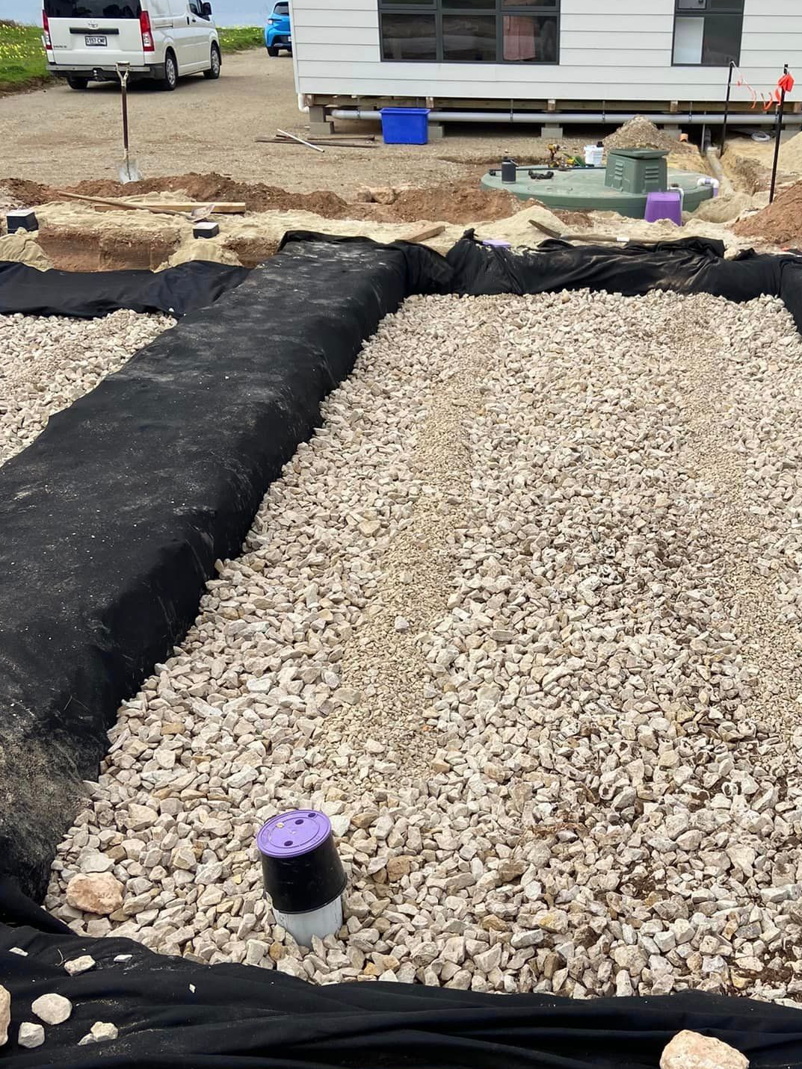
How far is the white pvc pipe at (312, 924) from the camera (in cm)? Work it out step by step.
Edges: (276, 921), (342, 907)
Actual span ≈ 17.3 cm
Apparent span = √((342 - 276)² + (921 - 907)²) = 67 px
Focal length ≈ 1060 px
Depth = focal length × actual span / apparent span = 1060 × 17.3 / 67 = 273.7 cm
